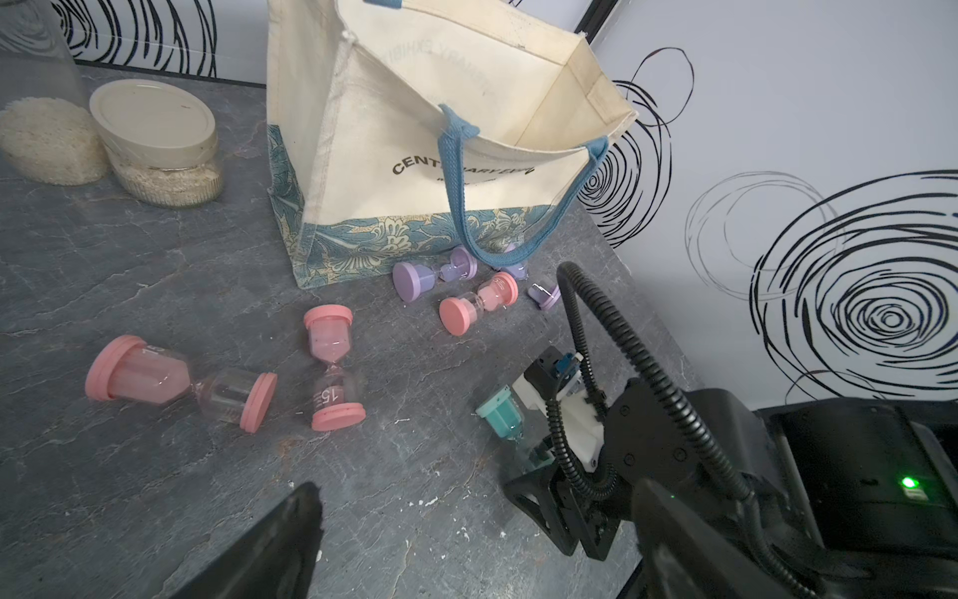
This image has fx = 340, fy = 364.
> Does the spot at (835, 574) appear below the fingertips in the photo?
Yes
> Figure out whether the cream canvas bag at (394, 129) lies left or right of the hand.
Left
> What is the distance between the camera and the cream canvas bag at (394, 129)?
Roughly 25.3 cm
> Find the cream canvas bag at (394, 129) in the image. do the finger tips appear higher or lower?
Lower
